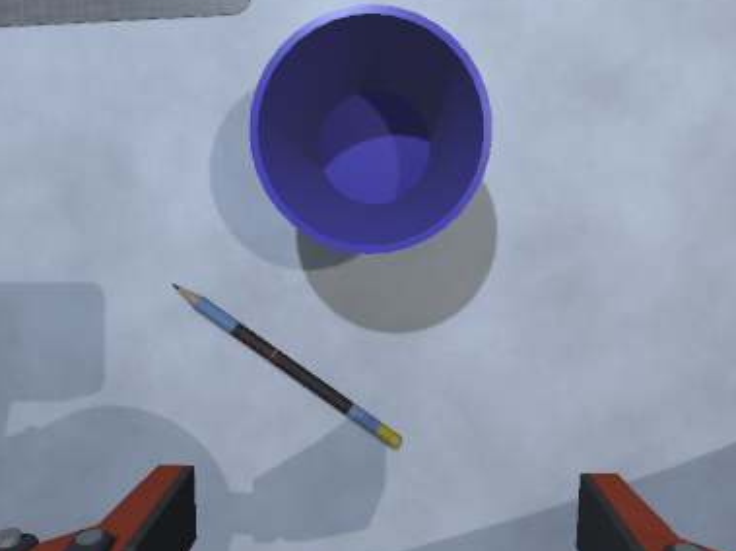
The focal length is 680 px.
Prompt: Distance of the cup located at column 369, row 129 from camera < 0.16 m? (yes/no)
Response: no

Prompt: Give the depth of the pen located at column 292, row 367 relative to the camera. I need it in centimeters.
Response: 34.8

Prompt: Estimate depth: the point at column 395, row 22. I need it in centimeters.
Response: 24.4

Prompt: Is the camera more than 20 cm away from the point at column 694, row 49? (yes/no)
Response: yes

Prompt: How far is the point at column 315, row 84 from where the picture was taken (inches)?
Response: 11.3

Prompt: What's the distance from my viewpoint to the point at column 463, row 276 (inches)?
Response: 13.7

